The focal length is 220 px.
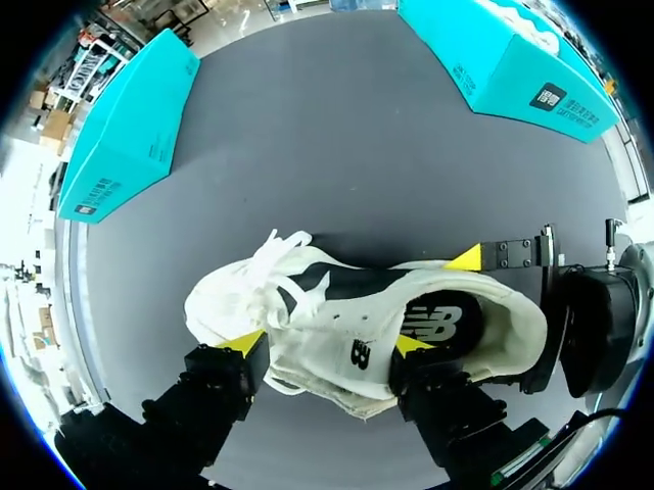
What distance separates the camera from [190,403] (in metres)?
0.049

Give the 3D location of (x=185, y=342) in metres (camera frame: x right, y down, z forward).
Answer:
(-0.191, 0.125, 0.230)

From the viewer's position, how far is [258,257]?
0.147m

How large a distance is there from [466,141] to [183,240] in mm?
362

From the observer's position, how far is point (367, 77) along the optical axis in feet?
0.672

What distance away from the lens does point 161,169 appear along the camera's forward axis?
23.2 cm

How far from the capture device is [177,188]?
243 millimetres

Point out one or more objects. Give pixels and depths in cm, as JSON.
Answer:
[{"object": "tongue", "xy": [347, 352], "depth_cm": 9.3}, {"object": "dark insole", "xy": [439, 322], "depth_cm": 14.7}]

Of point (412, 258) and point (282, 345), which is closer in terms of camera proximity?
point (282, 345)

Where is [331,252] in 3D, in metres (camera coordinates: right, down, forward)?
(0.006, 0.002, 0.202)

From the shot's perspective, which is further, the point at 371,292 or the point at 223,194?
the point at 223,194

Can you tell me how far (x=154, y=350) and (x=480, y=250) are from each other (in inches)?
17.44

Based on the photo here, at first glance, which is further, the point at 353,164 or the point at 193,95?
the point at 193,95

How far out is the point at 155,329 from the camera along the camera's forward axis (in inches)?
9.56

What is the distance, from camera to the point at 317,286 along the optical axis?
128mm

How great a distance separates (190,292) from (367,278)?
0.729ft

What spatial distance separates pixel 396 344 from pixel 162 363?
36.2 centimetres

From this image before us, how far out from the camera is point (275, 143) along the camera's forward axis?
21.9 centimetres
